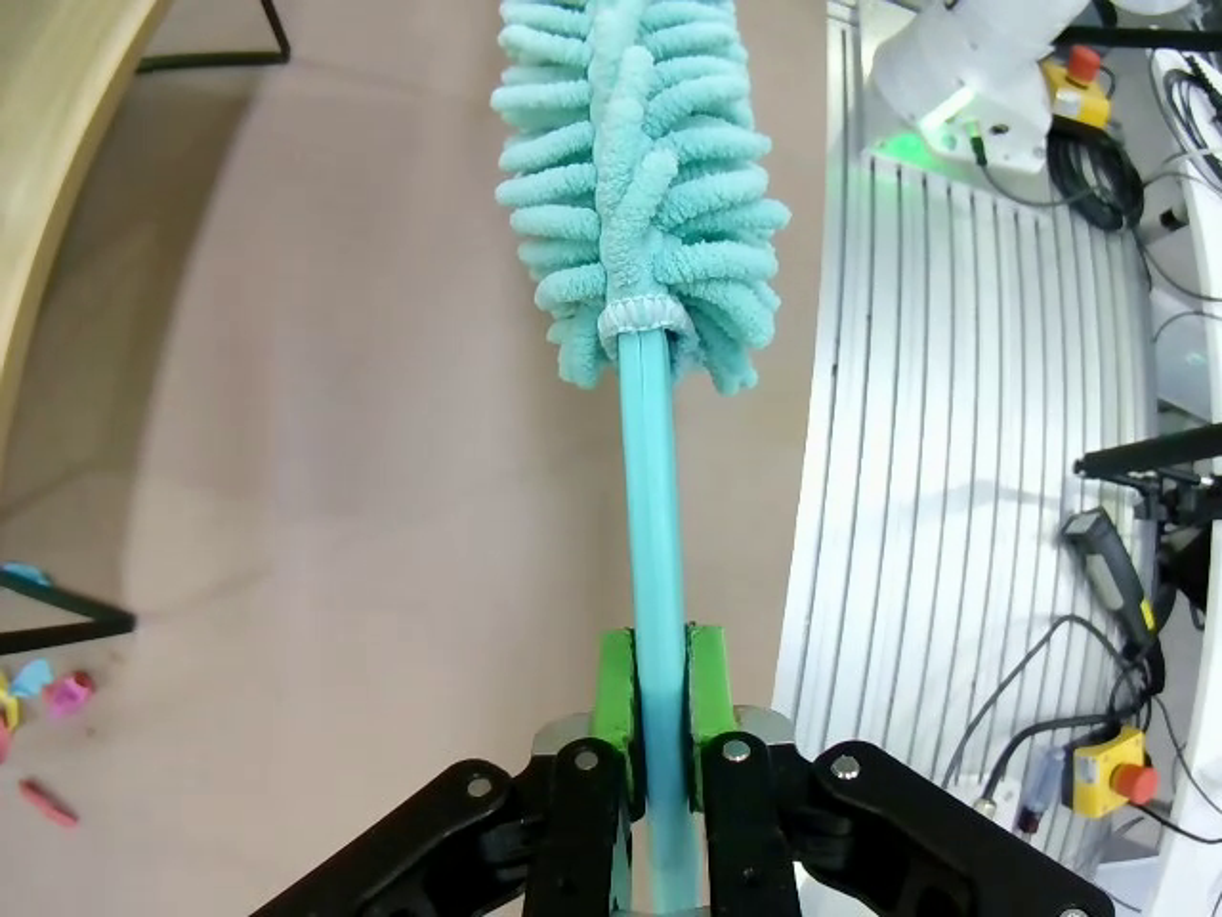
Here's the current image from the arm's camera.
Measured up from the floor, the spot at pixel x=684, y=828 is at 26.3 cm.
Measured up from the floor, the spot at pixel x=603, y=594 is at 0.0 cm.
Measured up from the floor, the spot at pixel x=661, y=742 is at 26.5 cm.
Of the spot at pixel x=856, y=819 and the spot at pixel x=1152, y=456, the spot at pixel x=856, y=819 is higher.
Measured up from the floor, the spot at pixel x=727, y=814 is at 30.3 cm.
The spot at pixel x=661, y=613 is 26.7 cm above the floor.
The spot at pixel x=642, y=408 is 26.9 cm above the floor.
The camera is 39.4 cm above the floor.
